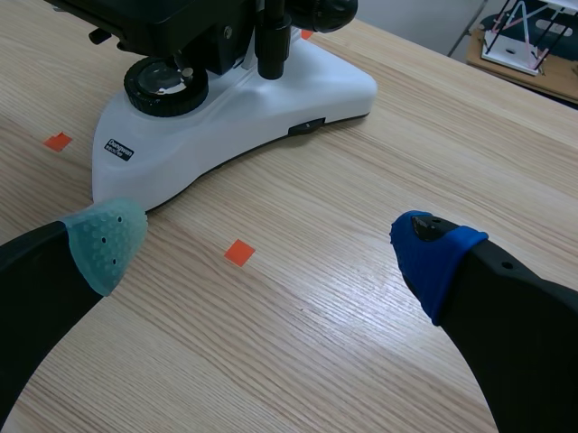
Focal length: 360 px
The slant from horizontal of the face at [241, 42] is 82°.
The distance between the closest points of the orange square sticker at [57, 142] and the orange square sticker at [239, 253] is 196 millimetres.
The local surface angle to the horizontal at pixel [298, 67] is 7°.
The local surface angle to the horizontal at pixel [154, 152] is 23°.
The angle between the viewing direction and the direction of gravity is 30°.
